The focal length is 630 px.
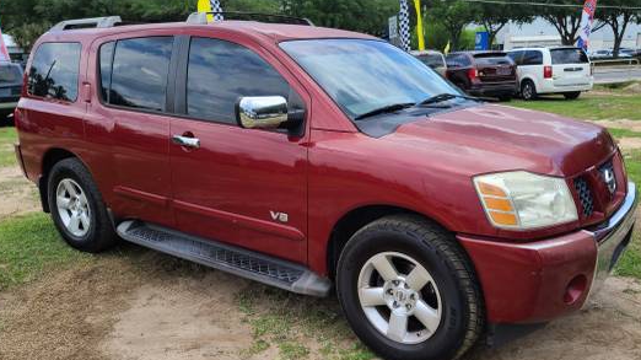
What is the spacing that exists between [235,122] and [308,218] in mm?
786

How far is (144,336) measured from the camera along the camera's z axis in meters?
3.68

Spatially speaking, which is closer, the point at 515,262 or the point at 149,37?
the point at 515,262

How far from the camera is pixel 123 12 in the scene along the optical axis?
35.3m

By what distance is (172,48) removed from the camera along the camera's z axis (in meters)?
4.20

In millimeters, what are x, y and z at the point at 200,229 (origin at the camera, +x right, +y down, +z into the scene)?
(-776, 319, 4089)

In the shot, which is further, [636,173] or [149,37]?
[636,173]

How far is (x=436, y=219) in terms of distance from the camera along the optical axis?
2909 mm

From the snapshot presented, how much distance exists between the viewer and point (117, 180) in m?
4.58

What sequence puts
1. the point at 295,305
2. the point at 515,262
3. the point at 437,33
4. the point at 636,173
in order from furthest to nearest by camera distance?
the point at 437,33 → the point at 636,173 → the point at 295,305 → the point at 515,262

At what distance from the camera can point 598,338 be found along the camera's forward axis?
3.42 m

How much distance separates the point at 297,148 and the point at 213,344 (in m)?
1.20

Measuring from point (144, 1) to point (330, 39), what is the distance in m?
33.2

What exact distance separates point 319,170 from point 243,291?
1.32 m

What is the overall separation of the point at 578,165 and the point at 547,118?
72cm

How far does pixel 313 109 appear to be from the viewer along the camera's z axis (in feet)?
11.2

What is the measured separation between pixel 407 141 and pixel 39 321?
2537 mm

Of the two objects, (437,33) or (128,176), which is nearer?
(128,176)

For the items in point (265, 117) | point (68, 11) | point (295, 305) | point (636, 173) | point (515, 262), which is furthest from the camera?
point (68, 11)

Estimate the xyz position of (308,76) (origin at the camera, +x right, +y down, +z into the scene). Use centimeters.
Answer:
(-7, -58, 353)

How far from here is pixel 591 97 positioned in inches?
734

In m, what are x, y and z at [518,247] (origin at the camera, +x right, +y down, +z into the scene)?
(0.86, 0.29, 2.71)

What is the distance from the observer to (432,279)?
297cm
